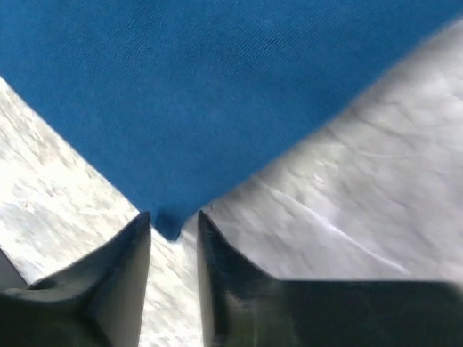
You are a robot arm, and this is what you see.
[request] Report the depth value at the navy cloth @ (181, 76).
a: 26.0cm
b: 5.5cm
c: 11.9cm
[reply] c: 11.9cm
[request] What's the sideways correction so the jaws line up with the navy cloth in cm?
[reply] 0.4cm to the right
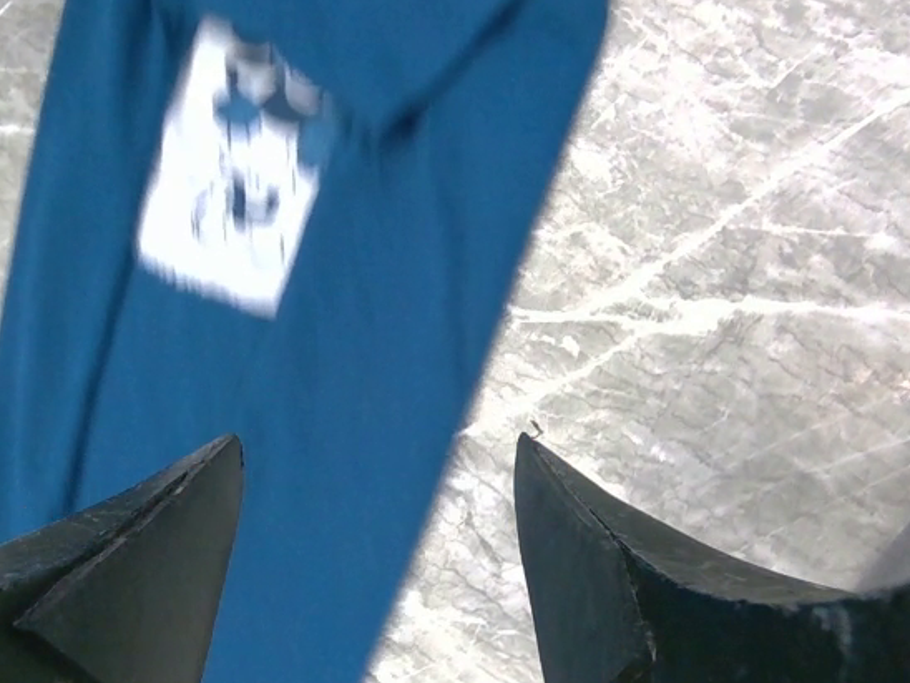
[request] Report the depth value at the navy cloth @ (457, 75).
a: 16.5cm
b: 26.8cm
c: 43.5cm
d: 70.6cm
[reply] b: 26.8cm
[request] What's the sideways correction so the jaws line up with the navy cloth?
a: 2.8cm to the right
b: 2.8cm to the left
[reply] a: 2.8cm to the right
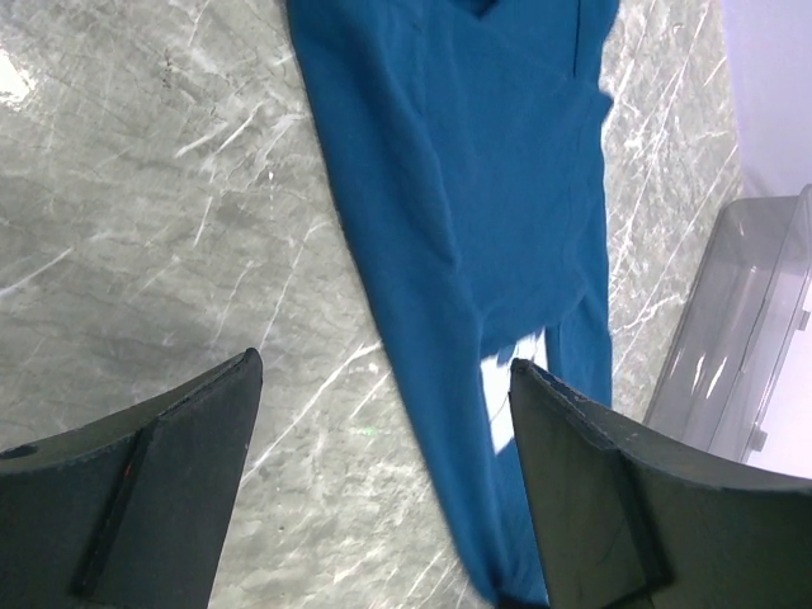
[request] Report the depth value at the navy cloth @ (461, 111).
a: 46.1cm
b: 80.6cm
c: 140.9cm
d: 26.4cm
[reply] d: 26.4cm
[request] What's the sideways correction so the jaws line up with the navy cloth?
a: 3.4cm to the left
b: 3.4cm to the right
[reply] b: 3.4cm to the right
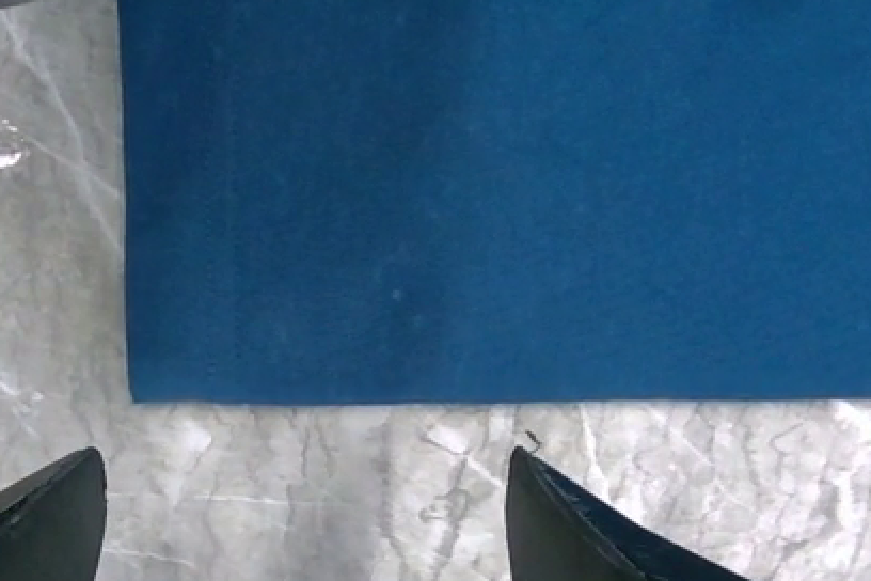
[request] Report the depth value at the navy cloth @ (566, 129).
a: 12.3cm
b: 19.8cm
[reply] b: 19.8cm
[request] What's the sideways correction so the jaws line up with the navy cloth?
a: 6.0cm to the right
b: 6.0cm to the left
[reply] a: 6.0cm to the right
